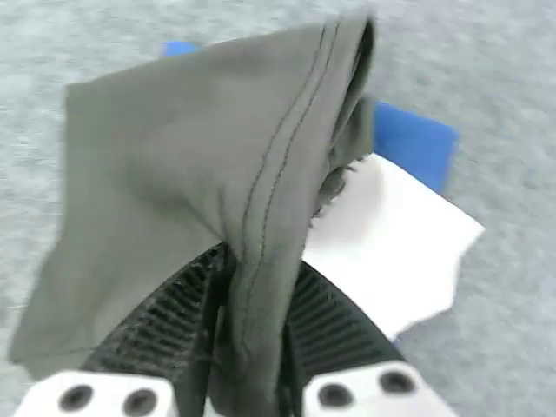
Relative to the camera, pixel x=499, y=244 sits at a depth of 27.7cm.
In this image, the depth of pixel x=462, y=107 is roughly 27.3cm.
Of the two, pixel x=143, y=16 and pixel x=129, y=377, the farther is pixel x=143, y=16.
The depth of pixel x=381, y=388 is 7.7cm.
